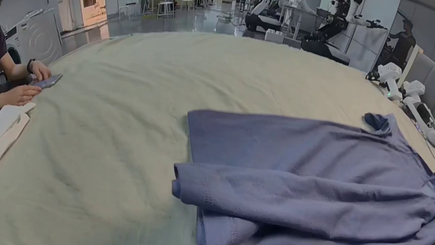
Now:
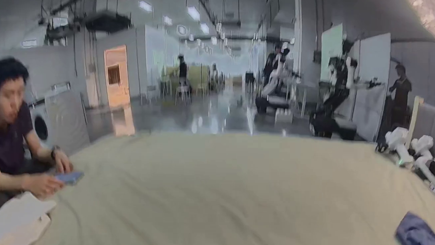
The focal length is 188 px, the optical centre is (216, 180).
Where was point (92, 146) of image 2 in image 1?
[70, 55]
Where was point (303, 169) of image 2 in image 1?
[290, 68]
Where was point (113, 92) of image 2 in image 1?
[89, 14]
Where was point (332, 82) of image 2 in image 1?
[331, 12]
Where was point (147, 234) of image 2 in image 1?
[129, 106]
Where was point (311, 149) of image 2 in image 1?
[300, 57]
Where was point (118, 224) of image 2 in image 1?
[100, 103]
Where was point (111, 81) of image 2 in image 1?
[86, 3]
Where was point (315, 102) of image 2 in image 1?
[309, 31]
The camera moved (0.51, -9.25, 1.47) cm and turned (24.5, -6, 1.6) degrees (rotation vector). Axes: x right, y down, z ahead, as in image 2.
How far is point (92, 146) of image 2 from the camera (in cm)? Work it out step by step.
In image 1: (70, 55)
Lens distortion: too large to triangulate
Depth by eye ≈ 79.8 cm
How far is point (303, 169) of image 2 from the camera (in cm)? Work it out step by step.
In image 1: (290, 68)
Lens distortion: too large to triangulate
Depth by eye ≈ 57.4 cm
